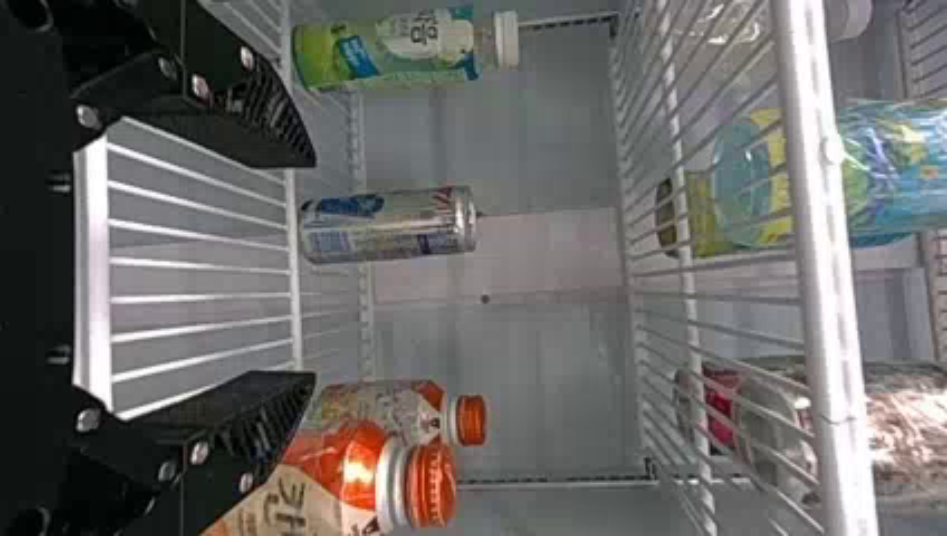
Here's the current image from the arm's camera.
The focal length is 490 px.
The silver can near x=412, y=224, length end to end? Tell me briefly. Estimated 13.3 cm.
need width of the silver can near x=412, y=224
Tell me briefly. About 4.9 cm, judging by the image.
The silver can near x=412, y=224 is how far from the camera? Tell me briefly. Close to 35.8 cm.
